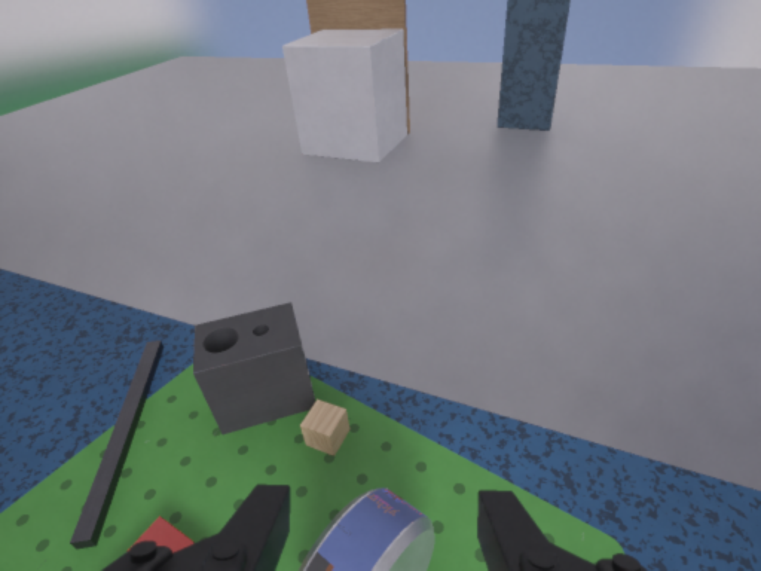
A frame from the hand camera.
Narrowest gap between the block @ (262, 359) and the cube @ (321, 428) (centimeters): 1.2 cm
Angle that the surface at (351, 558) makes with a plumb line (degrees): 82 degrees
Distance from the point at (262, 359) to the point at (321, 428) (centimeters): 6.5 cm
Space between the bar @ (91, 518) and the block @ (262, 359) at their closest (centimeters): 6.3 cm
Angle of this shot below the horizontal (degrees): 38 degrees
